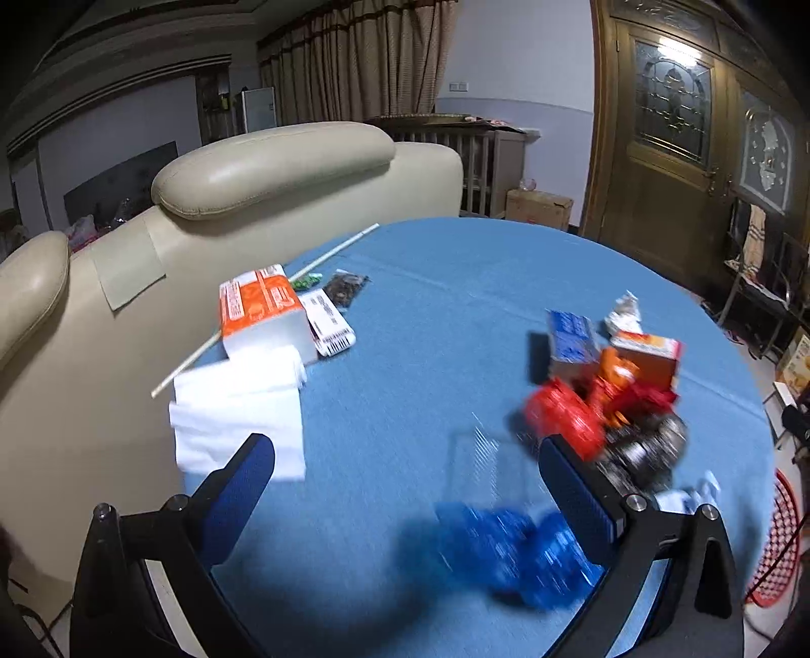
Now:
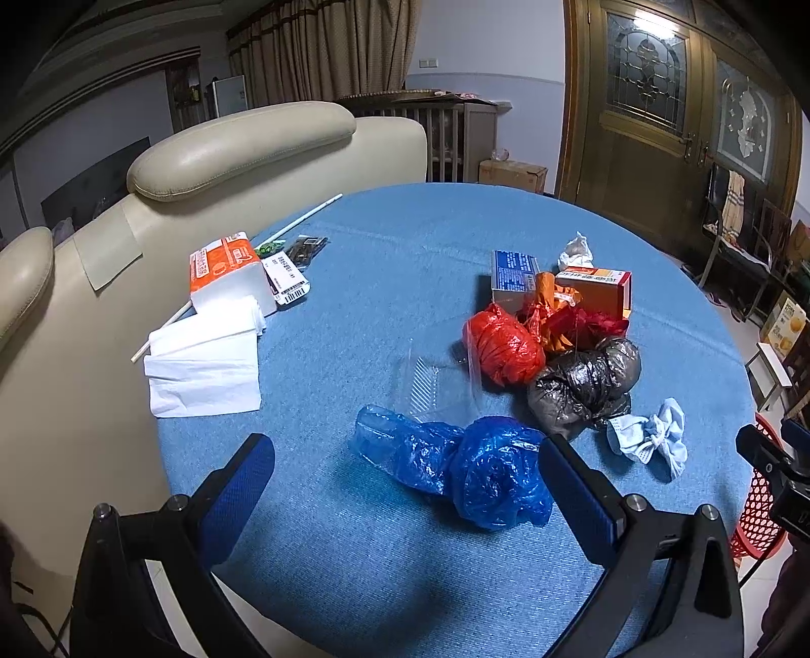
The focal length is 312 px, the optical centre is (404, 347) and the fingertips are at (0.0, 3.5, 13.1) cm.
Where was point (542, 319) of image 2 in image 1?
[604, 398]
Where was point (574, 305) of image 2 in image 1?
[633, 381]
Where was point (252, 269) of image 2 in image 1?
[294, 316]
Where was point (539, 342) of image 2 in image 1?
[602, 424]
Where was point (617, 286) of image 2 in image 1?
[672, 360]
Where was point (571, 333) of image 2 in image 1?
[627, 408]
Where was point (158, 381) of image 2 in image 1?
[185, 432]
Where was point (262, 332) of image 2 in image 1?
[303, 385]
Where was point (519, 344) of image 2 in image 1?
[584, 427]
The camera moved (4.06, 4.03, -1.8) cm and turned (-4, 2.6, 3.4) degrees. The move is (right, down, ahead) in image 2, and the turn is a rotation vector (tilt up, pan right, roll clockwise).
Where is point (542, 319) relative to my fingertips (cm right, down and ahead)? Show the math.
Same point in image 1: (604, 398)
Lens distortion: too large to triangulate
Estimated depth ≈ 24.6 cm
Right of the camera ≈ 11.8 cm
Down from the camera ≈ -2.4 cm
From the fingertips = (right, down, depth) - fingertips = (11.8, -2.4, 24.6) - (0.0, 3.5, 13.1) = (11.8, -5.9, 11.5) cm
Between the fingers? no
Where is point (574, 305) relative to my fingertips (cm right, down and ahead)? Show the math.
Same point in image 1: (633, 381)
Lens distortion: too large to triangulate
Estimated depth ≈ 25.2 cm
Right of the camera ≈ 15.6 cm
Down from the camera ≈ -3.9 cm
From the fingertips = (right, down, depth) - fingertips = (15.6, -3.9, 25.2) - (0.0, 3.5, 13.1) = (15.6, -7.4, 12.1) cm
Between the fingers? no
